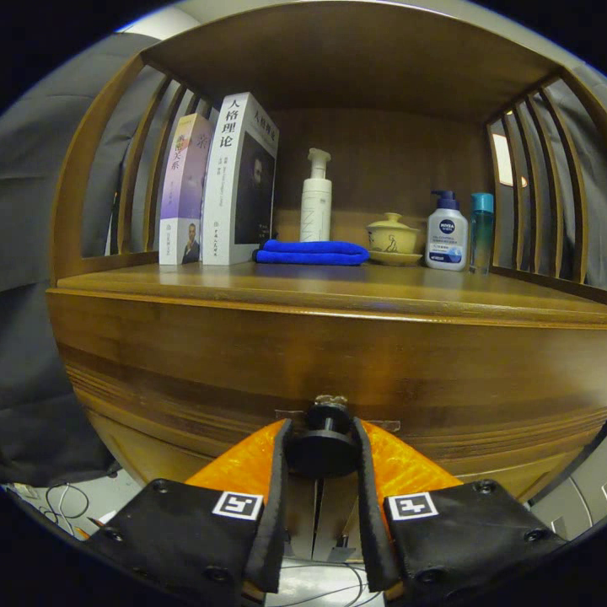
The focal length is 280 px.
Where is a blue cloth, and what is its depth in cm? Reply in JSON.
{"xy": [312, 254], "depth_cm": 31.8}
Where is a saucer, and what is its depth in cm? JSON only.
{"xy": [387, 258], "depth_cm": 35.9}
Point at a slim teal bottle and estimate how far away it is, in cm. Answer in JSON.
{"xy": [480, 199], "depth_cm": 32.1}
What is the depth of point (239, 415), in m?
0.164
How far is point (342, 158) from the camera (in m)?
0.421
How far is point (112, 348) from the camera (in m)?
0.166
